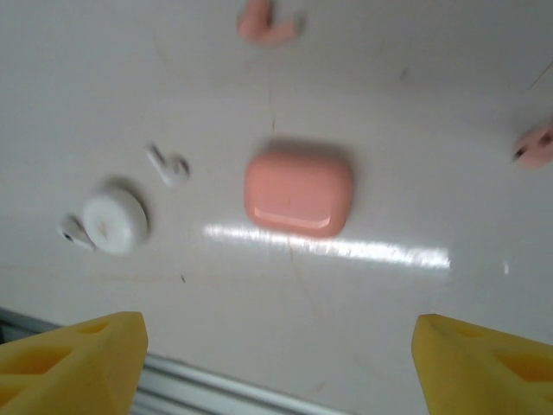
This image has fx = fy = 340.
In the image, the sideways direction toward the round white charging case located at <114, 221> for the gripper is left.
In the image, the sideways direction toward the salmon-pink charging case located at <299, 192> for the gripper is right.
